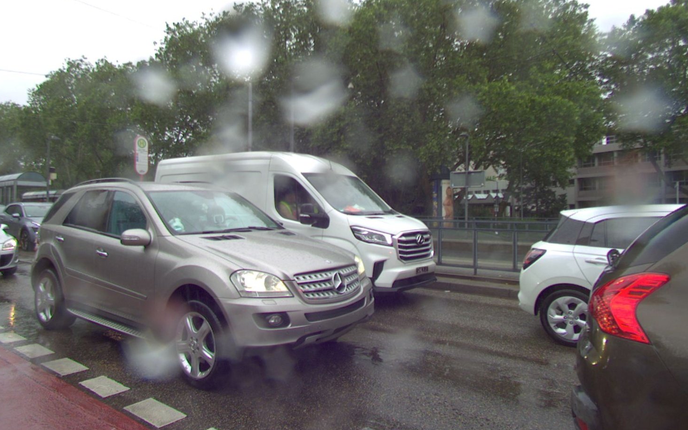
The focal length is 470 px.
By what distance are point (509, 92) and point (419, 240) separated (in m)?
26.1

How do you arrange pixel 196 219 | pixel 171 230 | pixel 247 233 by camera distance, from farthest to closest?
pixel 196 219 → pixel 247 233 → pixel 171 230

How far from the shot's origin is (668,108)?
141ft

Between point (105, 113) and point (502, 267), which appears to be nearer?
point (502, 267)

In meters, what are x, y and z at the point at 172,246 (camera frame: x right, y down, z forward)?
(-1.53, 0.27, 4.06)

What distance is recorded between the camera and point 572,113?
2938 cm

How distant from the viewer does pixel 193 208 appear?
5.80 metres

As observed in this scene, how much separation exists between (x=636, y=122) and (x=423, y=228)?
45128 millimetres

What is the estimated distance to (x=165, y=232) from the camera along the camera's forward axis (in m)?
4.18

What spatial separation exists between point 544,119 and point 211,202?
1395 inches

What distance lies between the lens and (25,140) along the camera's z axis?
54961 millimetres

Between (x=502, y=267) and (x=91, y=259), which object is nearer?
(x=91, y=259)

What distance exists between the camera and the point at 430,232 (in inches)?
289

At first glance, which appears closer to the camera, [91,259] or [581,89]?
[91,259]

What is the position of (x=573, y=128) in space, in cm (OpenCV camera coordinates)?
(1383, -513, 2990)

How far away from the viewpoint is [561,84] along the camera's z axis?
31.8 meters

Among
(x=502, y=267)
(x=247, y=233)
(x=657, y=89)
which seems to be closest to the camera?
(x=247, y=233)

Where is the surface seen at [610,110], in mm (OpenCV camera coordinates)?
(23511, -9127, 44085)

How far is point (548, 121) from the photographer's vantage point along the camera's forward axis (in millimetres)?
34273

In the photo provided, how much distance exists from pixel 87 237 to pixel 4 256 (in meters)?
5.95

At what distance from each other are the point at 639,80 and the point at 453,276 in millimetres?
43033

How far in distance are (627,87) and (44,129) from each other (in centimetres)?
6798

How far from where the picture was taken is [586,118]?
114 ft
